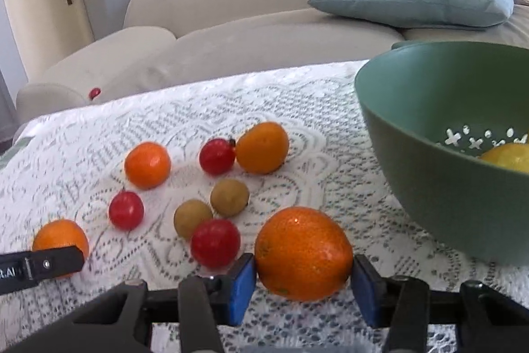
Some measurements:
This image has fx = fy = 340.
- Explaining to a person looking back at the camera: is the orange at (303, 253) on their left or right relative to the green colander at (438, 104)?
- right
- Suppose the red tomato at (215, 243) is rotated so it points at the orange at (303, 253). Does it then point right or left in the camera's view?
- right
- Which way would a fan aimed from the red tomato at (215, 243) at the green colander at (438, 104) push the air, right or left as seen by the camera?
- right
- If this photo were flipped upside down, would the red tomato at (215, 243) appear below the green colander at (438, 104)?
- no
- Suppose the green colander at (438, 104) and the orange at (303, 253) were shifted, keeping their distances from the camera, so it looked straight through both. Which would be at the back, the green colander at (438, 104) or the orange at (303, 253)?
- the green colander
